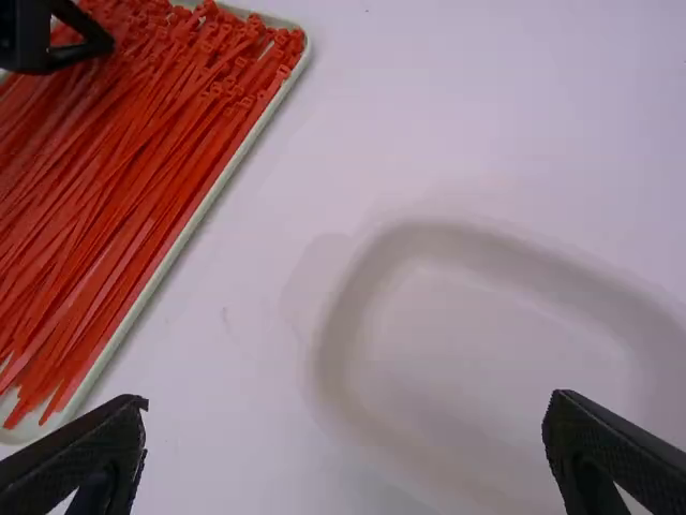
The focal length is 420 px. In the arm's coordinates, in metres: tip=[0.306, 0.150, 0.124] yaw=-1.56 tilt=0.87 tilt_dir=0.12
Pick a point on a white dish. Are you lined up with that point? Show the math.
White dish: pixel (334, 322)
Where the gripper would land if it went straight down: (384, 432)
Gap right in the picture ≈ -0.024 m
Gap up in the picture ≈ 0.057 m
Picture right, in the arm's axes = (cos(yaw), sin(yaw)) = (cos(-1.56), sin(-1.56)) = (0.011, -1.000)
Picture up, in the arm's axes = (-sin(yaw), cos(yaw)) = (1.000, 0.011)
Move = gap right × picture right + gap up × picture up = -0.024 × (0.011, -1.000) + 0.057 × (1.000, 0.011) = (0.057, 0.025) m
Target = tip + move = (0.306, 0.150) + (0.057, 0.025) = (0.363, 0.175) m
Distance to move = √(0.057² + 0.025²) = 0.062 m
Lined up (within 0.02 m)? 0.062 ≥ 0.02, so no
